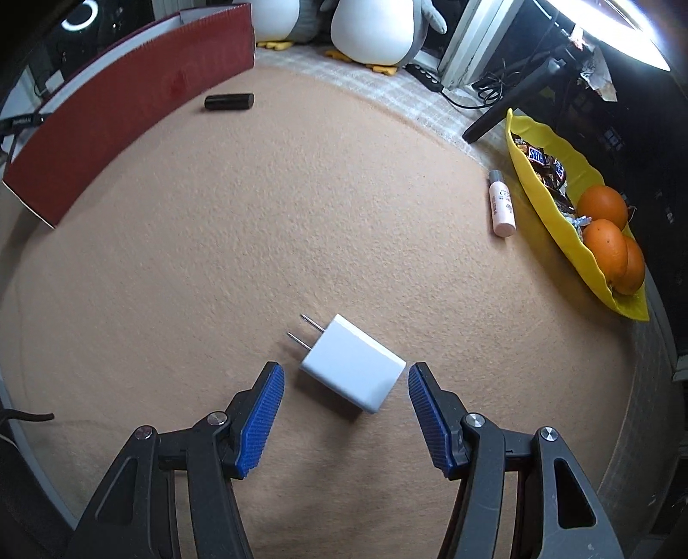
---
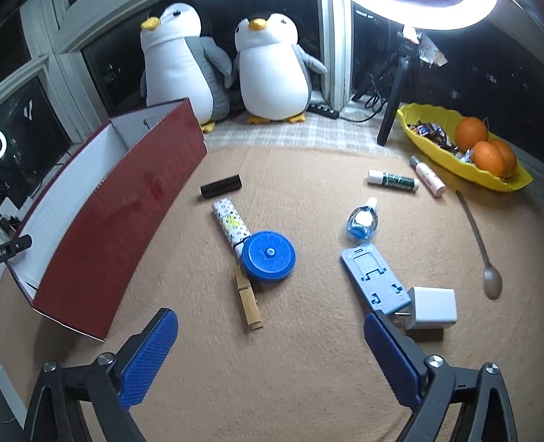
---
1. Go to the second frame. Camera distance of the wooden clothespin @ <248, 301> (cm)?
approx. 19.0 centimeters
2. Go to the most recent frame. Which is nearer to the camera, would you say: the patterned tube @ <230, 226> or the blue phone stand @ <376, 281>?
the blue phone stand
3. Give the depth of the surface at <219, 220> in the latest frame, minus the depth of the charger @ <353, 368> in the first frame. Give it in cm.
12.1 centimeters
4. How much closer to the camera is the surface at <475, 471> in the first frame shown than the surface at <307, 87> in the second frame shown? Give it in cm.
30.3 centimeters
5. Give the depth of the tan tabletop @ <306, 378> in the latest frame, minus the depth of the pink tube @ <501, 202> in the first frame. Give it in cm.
-4.0 centimeters
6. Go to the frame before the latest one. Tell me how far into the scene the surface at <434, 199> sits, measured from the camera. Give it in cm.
approx. 20.1 centimeters
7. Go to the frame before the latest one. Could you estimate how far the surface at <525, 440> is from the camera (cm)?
approx. 6.5 centimeters
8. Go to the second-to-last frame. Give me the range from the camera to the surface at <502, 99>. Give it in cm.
approx. 18.4 centimeters
